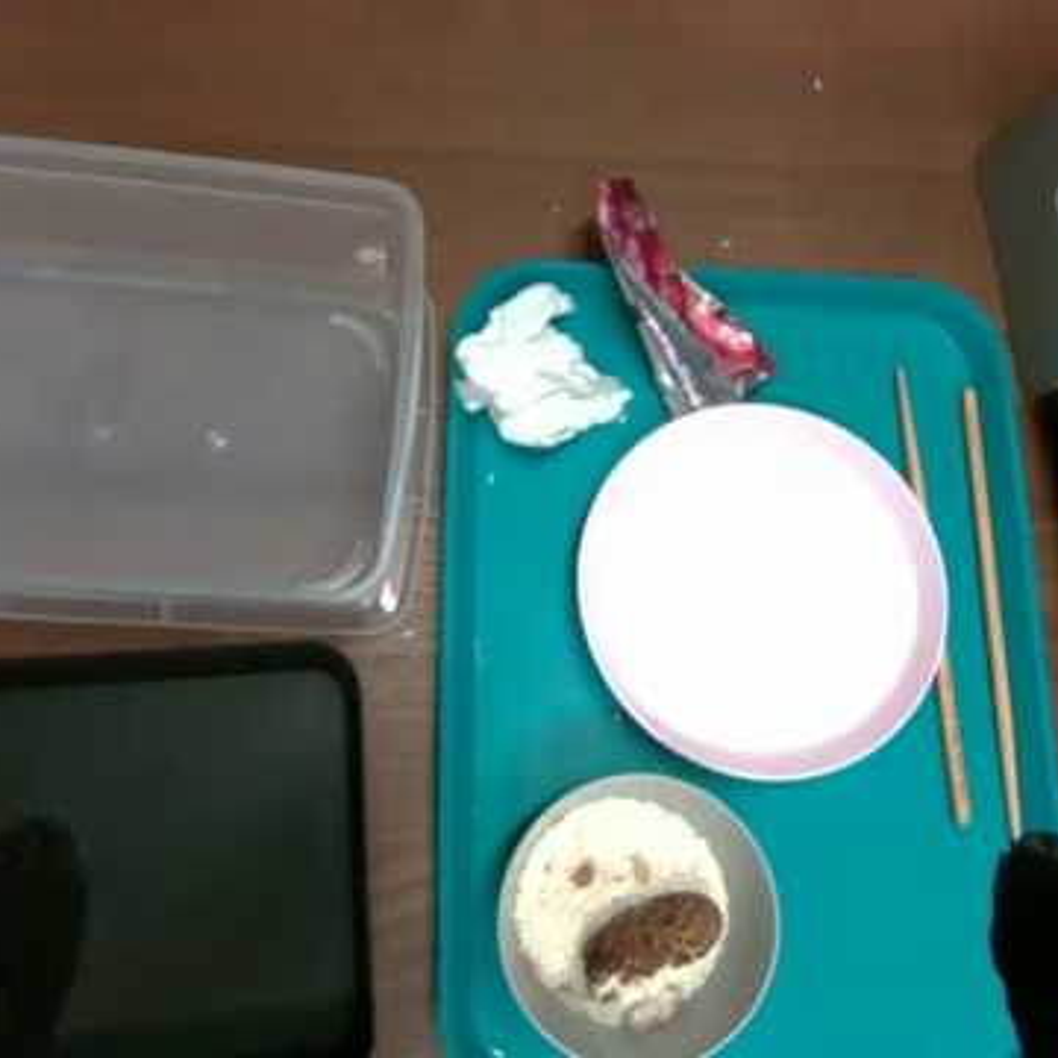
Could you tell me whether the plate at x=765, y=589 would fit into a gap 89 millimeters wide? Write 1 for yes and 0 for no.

0

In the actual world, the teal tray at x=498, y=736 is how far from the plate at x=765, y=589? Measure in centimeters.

15.3 centimeters.

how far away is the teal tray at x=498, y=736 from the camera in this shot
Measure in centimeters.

45.9 centimeters.

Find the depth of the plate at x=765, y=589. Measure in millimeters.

485 millimeters.

